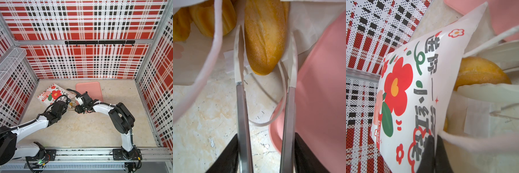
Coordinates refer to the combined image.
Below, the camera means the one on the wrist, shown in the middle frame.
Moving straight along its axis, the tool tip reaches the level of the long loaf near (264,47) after 70mm.
